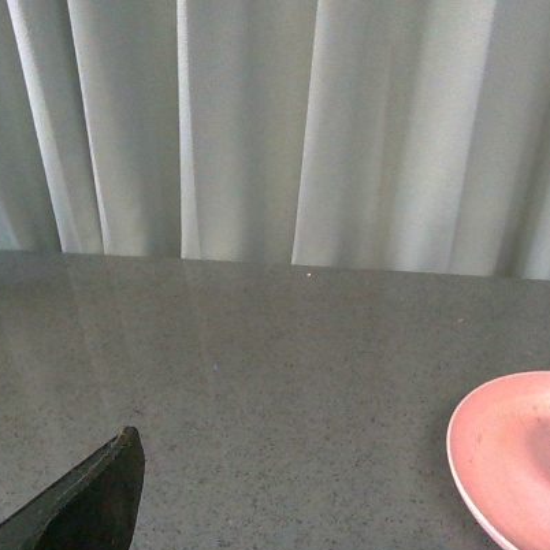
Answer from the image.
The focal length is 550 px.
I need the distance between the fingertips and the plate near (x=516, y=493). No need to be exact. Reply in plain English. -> Around 34 centimetres, I'd say.
